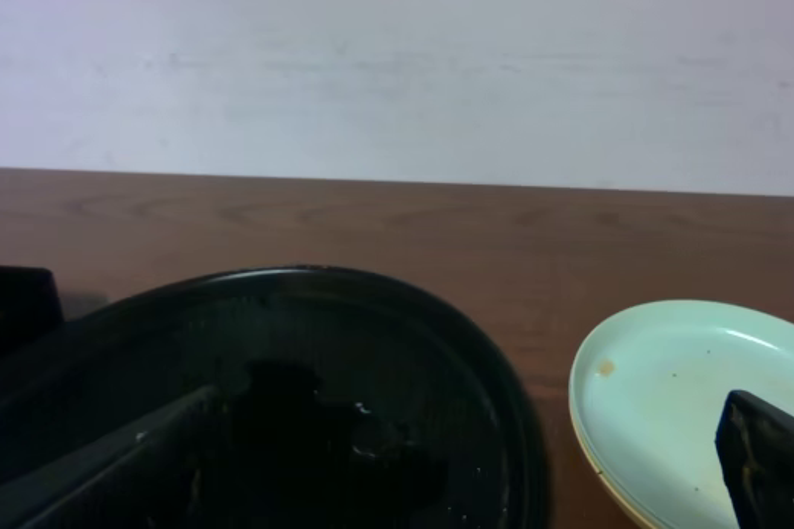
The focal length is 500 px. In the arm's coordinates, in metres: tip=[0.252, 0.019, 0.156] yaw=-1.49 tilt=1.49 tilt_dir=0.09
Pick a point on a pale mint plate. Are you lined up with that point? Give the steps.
Pale mint plate: pixel (671, 400)
Where the gripper would land if lowered vertically: below the picture
Error right in the picture ≈ 0.116 m
Error up in the picture ≈ 0.156 m
Picture right, in the arm's axes = (cos(yaw), sin(yaw)) = (cos(-1.49), sin(-1.49)) = (0.081, -0.997)
Picture up, in the arm's axes = (-sin(yaw), cos(yaw)) = (0.997, 0.081)
Move = error right · picture right + error up · picture up = 0.116 · (0.081, -0.997) + 0.156 · (0.997, 0.081) = (0.165, -0.103) m
Target = tip + move = (0.252, 0.019) + (0.165, -0.103) = (0.417, -0.084) m
Distance to move = √(0.165² + (-0.103)²) = 0.195 m
Lined up (within 0.02 m)? 0.195 ≥ 0.02, so no
